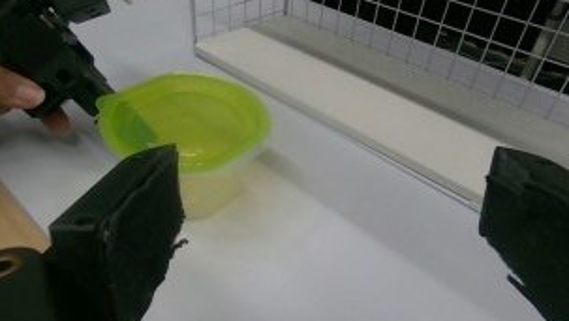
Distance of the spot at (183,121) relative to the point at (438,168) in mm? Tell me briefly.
Close to 201 mm.

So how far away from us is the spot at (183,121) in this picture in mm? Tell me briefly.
It's 303 mm away.

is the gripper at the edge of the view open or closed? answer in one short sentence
the gripper is open, with its two jaws spread well apart.

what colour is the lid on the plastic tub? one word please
green

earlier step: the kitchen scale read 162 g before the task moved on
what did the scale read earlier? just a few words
162 g

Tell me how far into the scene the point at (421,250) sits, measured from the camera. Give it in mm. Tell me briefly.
It's roughly 273 mm from the lens.

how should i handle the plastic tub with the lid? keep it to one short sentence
grip it gently around the sides so the thin plastic doesn't get squashed and the lid stays on.

